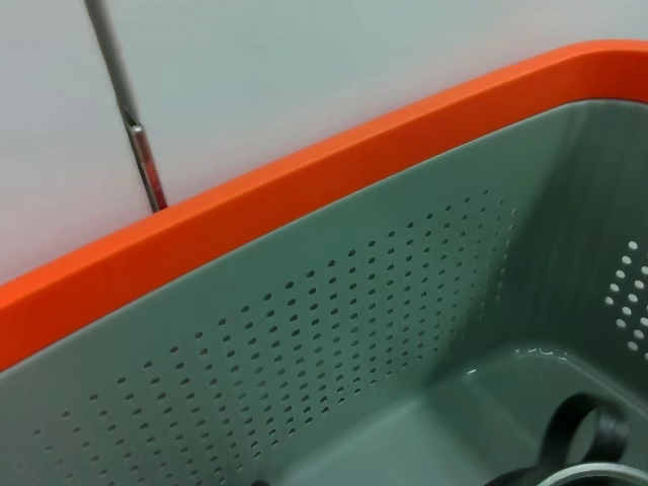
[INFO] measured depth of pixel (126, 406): 9.1 in.
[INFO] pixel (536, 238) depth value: 12.6 in.
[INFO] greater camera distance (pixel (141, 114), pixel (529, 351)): Pixel (529, 351).
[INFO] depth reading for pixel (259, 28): 7.6 in.
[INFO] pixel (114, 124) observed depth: 7.4 in.
